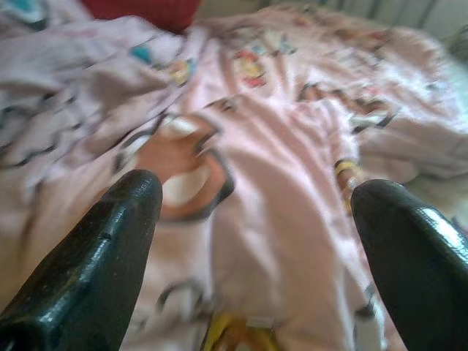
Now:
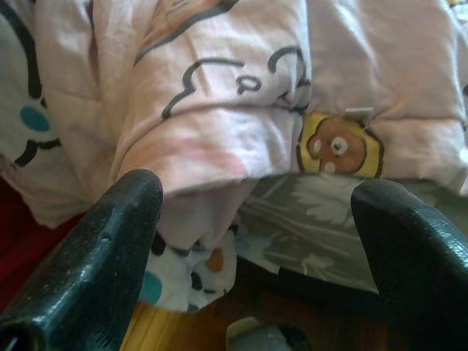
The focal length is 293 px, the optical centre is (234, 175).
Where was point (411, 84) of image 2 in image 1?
[307, 304]
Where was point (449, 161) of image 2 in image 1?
out of view
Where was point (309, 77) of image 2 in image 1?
[208, 298]
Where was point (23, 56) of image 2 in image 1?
out of view
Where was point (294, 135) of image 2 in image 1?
[195, 343]
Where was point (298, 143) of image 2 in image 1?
[201, 349]
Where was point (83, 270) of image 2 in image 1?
on the gripper
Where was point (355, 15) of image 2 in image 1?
[260, 236]
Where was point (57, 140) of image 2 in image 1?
out of view
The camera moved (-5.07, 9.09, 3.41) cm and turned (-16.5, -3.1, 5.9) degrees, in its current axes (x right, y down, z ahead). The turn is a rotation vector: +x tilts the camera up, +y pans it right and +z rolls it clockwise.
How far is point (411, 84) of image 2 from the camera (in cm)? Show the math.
Match in image 1: (307, 304)
Lens distortion: small
With the camera's turn undone = (307, 304) rotated by (16.5, 3.1, -5.9) degrees = (326, 205)
Parallax in y = 205 - 84 = 121 px
Pixels from centre = 205 - 175 = 30 px
Depth = (focal length · move down - pixels from centre · move ahead) / parallax = (293 · 9.09 - 30 · 3.41) / 121 = (2663.37 - 102.3) / 121 = 2561.07 / 121 = 21.2 cm
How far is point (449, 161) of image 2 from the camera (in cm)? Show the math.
Match in image 1: out of view, so can't triangulate
Depth ≈ 19.5 cm
